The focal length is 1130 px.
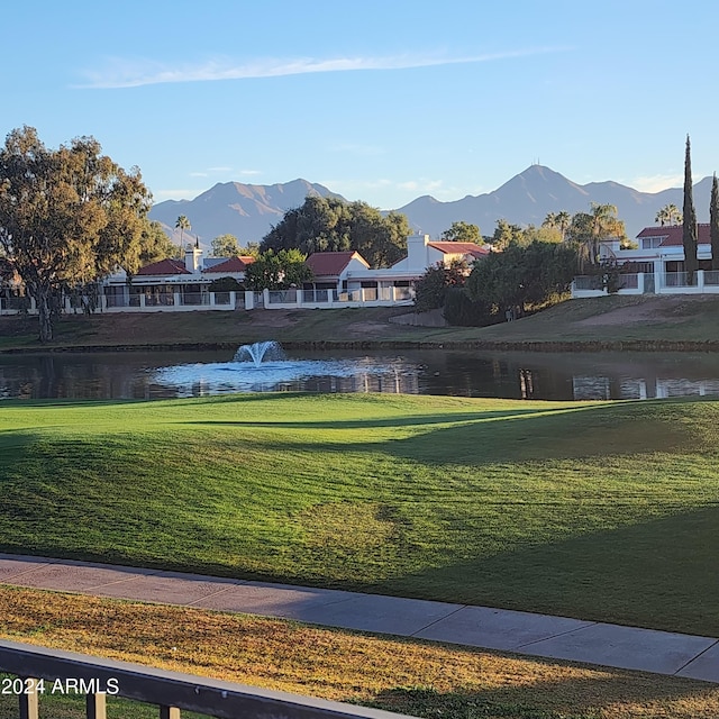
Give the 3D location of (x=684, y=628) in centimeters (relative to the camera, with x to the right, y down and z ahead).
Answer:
(249, 206, 869)

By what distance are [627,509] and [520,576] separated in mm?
2707

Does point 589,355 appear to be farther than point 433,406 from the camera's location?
Yes

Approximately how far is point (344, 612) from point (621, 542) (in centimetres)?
329

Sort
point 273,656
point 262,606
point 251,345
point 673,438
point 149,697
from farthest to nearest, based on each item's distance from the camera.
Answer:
point 251,345 > point 673,438 > point 262,606 > point 273,656 > point 149,697

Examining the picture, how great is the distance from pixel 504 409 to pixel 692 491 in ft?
49.3

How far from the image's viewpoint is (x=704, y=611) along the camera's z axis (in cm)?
908

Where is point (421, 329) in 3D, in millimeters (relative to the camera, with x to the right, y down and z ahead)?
(4089, -1952, 74312)

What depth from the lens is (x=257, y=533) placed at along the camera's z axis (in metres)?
12.5

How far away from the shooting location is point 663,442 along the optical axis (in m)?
16.8

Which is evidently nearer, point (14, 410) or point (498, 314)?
point (14, 410)

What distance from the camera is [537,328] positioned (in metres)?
66.5

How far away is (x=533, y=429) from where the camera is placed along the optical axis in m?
18.2

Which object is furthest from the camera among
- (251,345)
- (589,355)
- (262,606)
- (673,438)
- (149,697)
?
(251,345)

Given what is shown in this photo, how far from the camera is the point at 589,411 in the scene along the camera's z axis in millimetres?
20000

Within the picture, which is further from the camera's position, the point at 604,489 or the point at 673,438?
the point at 673,438

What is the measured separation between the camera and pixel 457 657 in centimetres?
801

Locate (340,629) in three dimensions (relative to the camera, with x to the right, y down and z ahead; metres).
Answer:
(-0.15, 2.13, 8.95)

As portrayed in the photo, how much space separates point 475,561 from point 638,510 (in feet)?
8.14

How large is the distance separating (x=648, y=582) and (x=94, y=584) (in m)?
5.14

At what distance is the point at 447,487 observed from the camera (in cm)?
1428

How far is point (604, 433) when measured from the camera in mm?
17453

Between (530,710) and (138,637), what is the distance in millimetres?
3227
